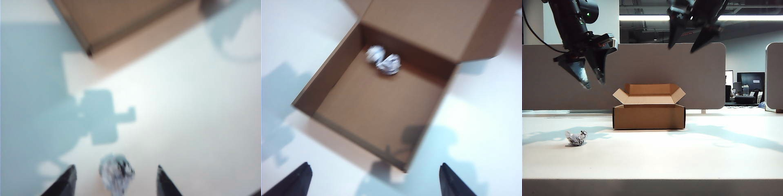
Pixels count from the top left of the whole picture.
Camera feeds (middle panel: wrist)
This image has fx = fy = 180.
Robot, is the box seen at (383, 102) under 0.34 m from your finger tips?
Yes.
